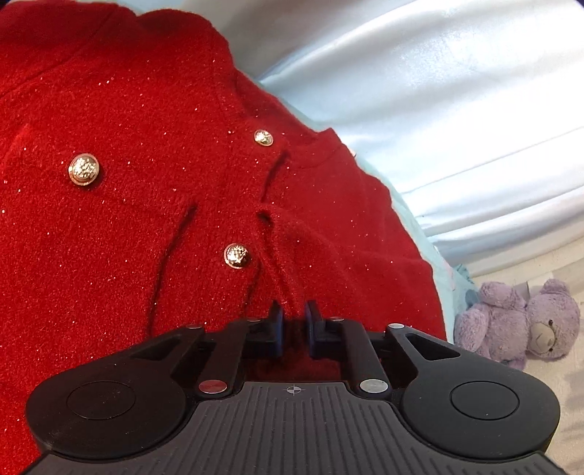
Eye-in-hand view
Input: The small red glittery cardigan seen at (153, 205) and the purple teddy bear seen at (518, 325): distance?
Output: 29.5 inches
Input: depth of the small red glittery cardigan seen at (153, 205)
Output: 5.0 inches
Input: Out of the purple teddy bear seen at (518, 325) and the spot at (104, 170), which is closer in?
Output: The spot at (104, 170)
Input: Tell me if the spot at (362, 379) is nearer to the camera than 4 inches. Reply YES or NO.
Output: YES
Input: Let me know the depth of the spot at (289, 202).
Output: 8.1 inches
Input: Say whether the spot at (104, 125) sits closer to the lens than the spot at (402, 196) does. Reply YES or NO.
Output: YES
Input: How far apart are the spot at (402, 196) and the spot at (221, 56) in real space, point to point?
Output: 16.2 inches
Input: Estimate the camera's range to the spot at (256, 120).
Output: 7.9 inches
